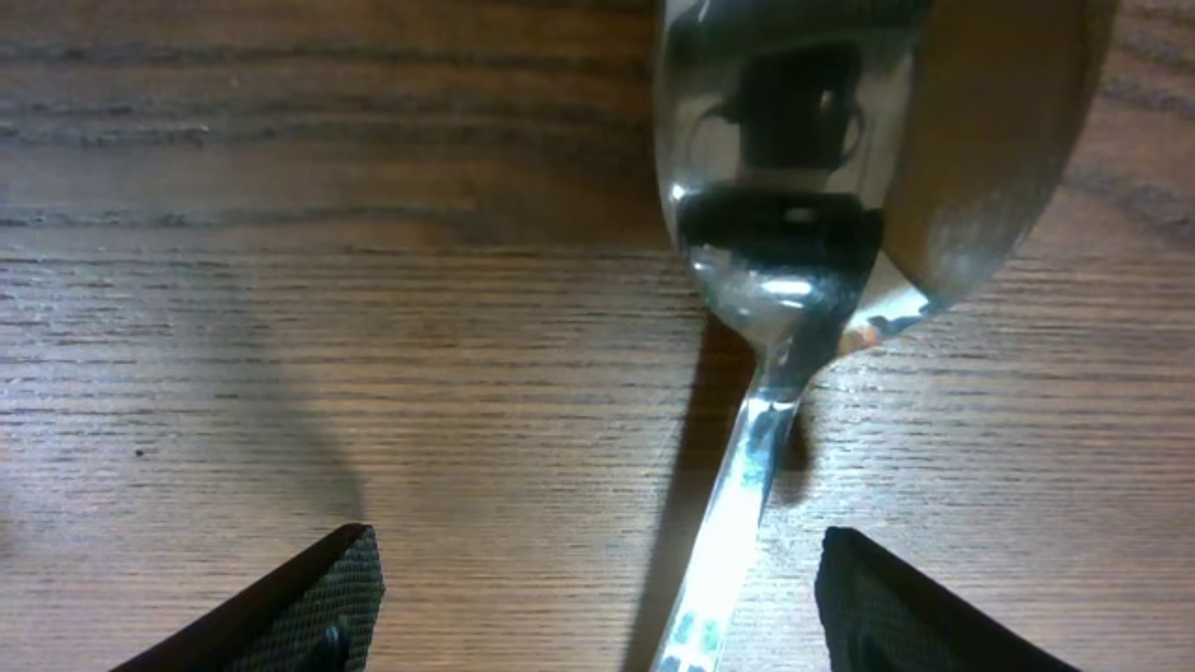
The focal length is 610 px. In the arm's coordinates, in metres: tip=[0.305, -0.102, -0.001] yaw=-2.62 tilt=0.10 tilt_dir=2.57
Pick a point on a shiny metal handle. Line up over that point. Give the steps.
Shiny metal handle: at (723, 549)
Where the gripper would land: (588, 510)
Gap right in the image ≈ 0.022 m
Gap up in the image ≈ -0.006 m
Image right, in the arm's axes = (cos(yaw), sin(yaw)) = (cos(-2.62), sin(-2.62)) = (-0.867, -0.498)
Image up, in the arm's axes = (-sin(yaw), cos(yaw)) = (0.498, -0.867)
Move = gap right * image right + gap up * image up = 0.022 * (-0.867, -0.498) + (-0.006) * (0.498, -0.867) = (-0.022, -0.006) m
Target = tip + move = (0.305, -0.102) + (-0.022, -0.006) = (0.283, -0.108) m
Length of the move = sqrt((-0.022)^2 + (-0.006)^2) = 0.023 m
Lined up before the move (within 0.02 m)? 0.023 >= 0.02, so no
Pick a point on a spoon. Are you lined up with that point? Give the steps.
Spoon: at (869, 122)
Where the gripper would land: (588, 510)
Gap right in the image ≈ 0.027 m
Gap up in the image ≈ 0.065 m
Image right, in the arm's axes = (cos(yaw), sin(yaw)) = (cos(-2.62), sin(-2.62)) = (-0.867, -0.498)
Image up, in the arm's axes = (-sin(yaw), cos(yaw)) = (0.498, -0.867)
Move = gap right * image right + gap up * image up = 0.027 * (-0.867, -0.498) + 0.065 * (0.498, -0.867) = (0.009, -0.070) m
Target = tip + move = (0.305, -0.102) + (0.009, -0.070) = (0.314, -0.172) m
Length of the move = sqrt(0.009^2 + (-0.070)^2) = 0.071 m
Lined up (within 0.02 m)? 0.071 >= 0.02, so no
